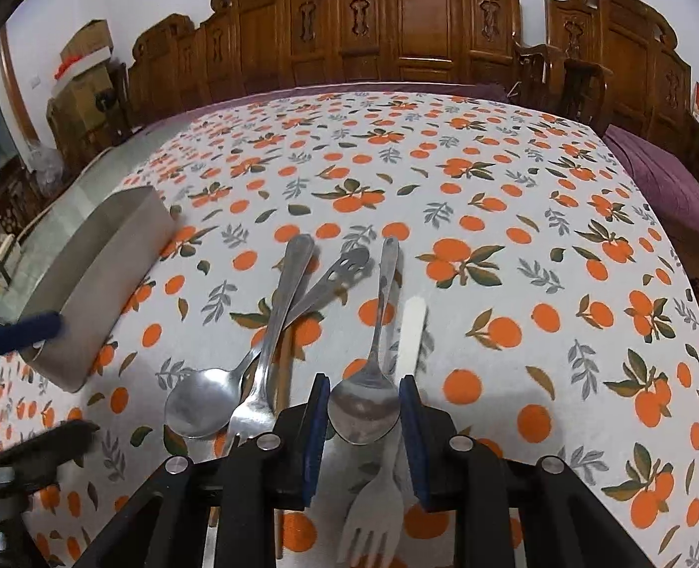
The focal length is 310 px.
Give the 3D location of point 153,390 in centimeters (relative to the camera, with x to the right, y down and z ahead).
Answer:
(-13.4, 6.8, 16.7)

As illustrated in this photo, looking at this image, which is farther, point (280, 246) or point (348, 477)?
point (280, 246)

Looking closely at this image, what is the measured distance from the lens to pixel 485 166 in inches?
11.16

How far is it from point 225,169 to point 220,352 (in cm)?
27.1

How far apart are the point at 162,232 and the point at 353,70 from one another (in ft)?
3.571

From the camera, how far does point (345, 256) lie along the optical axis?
0.206 metres

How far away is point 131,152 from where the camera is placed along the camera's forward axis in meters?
0.603

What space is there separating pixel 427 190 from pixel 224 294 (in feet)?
0.624

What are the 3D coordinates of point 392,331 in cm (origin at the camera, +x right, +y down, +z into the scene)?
(2.4, 2.7, 17.3)

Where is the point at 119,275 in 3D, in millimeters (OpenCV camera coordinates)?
(-202, -13, 213)

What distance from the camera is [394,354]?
0.164 metres

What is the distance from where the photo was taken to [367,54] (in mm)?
933

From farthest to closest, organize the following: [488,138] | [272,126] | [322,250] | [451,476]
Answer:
[272,126]
[488,138]
[322,250]
[451,476]

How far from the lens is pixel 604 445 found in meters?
0.105

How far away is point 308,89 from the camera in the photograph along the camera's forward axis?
996 mm

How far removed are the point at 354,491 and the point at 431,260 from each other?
15.2cm

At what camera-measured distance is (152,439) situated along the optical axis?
0.145 m

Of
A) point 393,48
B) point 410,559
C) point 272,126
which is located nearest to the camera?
point 410,559

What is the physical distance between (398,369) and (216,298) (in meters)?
0.140

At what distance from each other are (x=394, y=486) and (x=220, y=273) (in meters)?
0.193

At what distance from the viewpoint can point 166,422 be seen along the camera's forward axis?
0.151 m

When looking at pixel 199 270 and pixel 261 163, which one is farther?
pixel 261 163

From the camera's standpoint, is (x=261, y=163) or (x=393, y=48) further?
(x=393, y=48)
